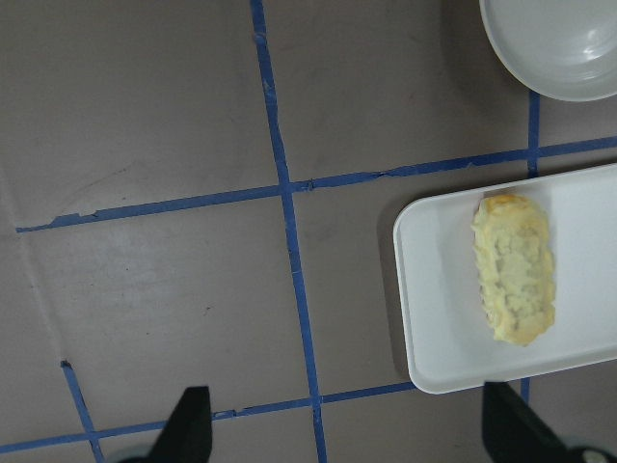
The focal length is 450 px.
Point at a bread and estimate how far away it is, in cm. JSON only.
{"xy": [511, 224], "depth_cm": 40.1}
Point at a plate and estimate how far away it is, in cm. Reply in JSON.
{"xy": [455, 354], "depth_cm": 48.3}
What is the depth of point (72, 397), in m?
0.46
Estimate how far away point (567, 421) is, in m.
0.53
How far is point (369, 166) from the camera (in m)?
0.41
